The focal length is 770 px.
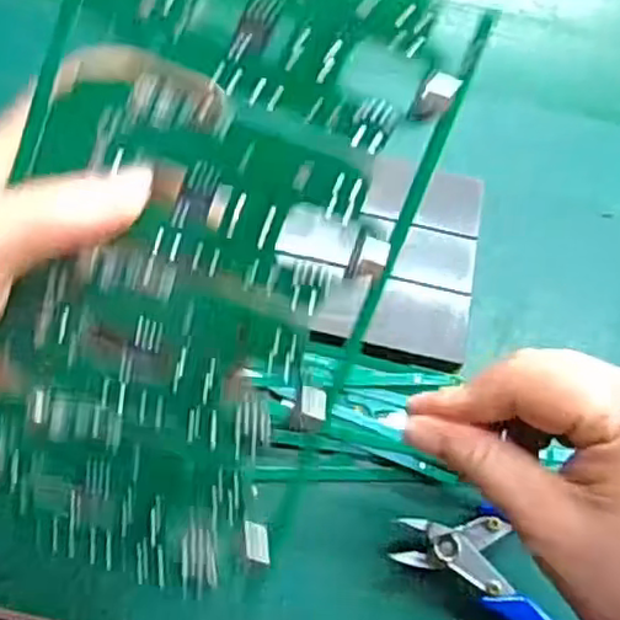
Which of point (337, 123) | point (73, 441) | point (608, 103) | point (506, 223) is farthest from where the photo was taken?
point (608, 103)

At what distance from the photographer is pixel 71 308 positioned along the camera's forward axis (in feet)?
0.712

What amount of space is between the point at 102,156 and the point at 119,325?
0.160 feet

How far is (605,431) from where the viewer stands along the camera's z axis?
0.233m

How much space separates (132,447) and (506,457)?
0.386ft

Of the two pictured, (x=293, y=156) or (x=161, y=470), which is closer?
(x=293, y=156)

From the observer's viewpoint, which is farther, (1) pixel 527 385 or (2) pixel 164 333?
(1) pixel 527 385

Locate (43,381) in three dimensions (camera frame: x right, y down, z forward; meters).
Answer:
(-0.078, 0.021, 0.223)

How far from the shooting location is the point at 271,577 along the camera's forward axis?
33.2 centimetres

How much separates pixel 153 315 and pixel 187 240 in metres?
0.025

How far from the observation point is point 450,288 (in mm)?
375

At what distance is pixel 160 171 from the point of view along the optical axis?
207 millimetres

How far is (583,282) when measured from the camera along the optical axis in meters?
0.387

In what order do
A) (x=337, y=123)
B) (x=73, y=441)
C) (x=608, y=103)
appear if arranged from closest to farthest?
1. (x=337, y=123)
2. (x=73, y=441)
3. (x=608, y=103)

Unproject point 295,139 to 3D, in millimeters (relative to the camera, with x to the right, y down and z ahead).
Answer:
(-4, -47, 208)

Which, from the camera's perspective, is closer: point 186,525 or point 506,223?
point 186,525

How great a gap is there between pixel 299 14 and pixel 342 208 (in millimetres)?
54

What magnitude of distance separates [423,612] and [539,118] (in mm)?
254

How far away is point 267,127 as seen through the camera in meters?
0.206

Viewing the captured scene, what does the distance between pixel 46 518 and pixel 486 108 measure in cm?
30.0

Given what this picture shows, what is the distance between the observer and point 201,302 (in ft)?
0.719

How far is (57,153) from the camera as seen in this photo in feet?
0.665

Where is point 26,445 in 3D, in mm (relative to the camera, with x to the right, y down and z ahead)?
(-84, 40, 228)
